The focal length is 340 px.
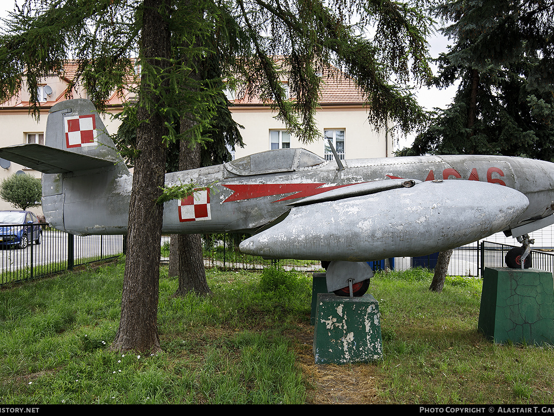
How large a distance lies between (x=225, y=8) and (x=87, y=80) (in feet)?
10.3

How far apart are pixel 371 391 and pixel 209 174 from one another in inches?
147

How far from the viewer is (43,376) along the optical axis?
12.1 ft

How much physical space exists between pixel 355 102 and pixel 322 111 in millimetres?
1900

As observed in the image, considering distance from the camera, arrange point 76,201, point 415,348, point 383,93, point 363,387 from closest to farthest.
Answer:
1. point 363,387
2. point 415,348
3. point 76,201
4. point 383,93

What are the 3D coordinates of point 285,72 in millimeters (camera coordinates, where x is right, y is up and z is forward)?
(192, 3207, 7943)

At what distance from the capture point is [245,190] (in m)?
5.14

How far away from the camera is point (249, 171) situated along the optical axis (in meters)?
5.22

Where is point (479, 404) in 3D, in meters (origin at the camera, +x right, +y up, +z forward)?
(1.99, -1.92, 3.29)

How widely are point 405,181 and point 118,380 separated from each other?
398cm

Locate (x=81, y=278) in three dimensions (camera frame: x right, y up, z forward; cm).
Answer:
(-516, -185, 891)

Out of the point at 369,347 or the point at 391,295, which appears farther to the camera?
the point at 391,295

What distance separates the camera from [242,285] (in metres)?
8.66

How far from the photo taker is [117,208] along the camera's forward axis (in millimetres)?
5440

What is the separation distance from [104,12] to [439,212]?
4.69m

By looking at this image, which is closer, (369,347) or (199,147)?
(369,347)

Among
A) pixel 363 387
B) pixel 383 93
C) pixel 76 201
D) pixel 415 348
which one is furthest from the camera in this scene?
pixel 383 93

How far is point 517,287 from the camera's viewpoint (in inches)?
196

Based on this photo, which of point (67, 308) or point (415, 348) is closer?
point (415, 348)

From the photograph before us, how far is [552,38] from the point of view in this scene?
5.52 metres

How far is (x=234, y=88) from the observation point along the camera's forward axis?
406 centimetres

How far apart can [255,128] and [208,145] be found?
10607 mm

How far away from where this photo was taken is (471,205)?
3.88 metres
